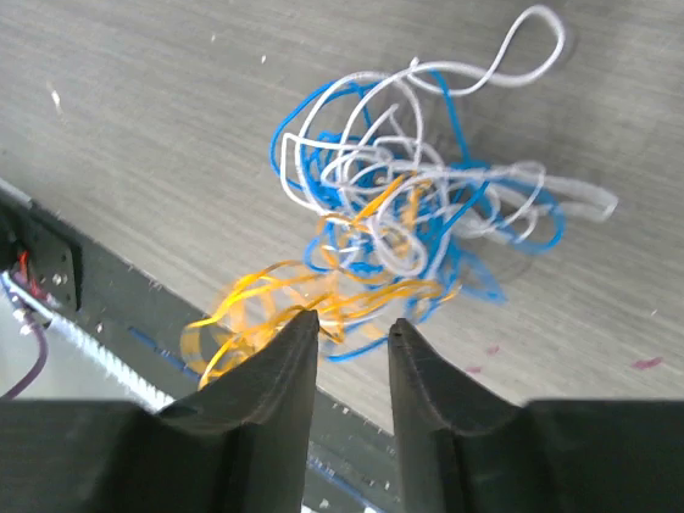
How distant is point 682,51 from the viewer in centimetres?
14.6

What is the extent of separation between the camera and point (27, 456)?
3.3cm

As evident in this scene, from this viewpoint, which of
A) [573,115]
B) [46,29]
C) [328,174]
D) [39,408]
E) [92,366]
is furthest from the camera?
[92,366]

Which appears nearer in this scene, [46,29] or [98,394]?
[46,29]

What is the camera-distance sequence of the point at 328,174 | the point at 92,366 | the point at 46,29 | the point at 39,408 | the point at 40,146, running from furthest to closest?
1. the point at 92,366
2. the point at 40,146
3. the point at 46,29
4. the point at 328,174
5. the point at 39,408

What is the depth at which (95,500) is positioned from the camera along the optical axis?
0.104 feet

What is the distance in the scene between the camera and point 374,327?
250 mm

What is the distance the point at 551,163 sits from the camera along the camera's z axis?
0.178m

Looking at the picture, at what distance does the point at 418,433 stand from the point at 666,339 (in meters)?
0.151

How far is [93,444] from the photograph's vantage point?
0.033m

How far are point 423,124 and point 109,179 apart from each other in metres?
0.243

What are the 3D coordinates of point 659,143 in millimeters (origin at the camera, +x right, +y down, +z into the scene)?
(107, -38, 157)

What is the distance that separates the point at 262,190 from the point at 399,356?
175mm

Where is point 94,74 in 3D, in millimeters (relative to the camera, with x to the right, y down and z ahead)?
(-159, -117, 313)

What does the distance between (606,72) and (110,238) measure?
1.116 feet

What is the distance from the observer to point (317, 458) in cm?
31.2

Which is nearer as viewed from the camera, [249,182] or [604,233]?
[604,233]

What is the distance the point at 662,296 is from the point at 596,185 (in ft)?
0.157

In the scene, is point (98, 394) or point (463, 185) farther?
point (98, 394)

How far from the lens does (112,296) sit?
389mm

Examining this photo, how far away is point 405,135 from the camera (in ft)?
0.679

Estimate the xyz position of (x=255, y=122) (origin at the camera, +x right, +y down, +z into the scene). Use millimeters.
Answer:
(-45, -70, 251)

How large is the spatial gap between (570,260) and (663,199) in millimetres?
39
